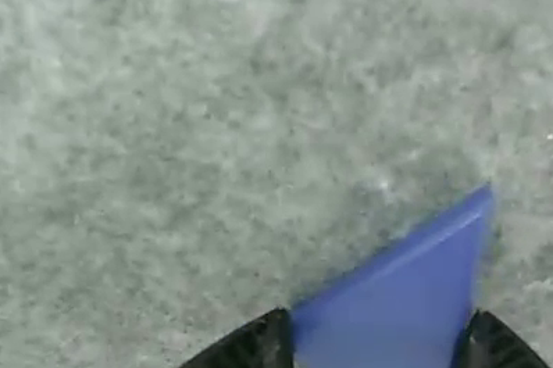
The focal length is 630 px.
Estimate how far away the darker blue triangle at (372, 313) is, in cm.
12.6
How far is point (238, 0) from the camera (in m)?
0.10
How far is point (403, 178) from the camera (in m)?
0.12
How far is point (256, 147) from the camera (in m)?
0.11
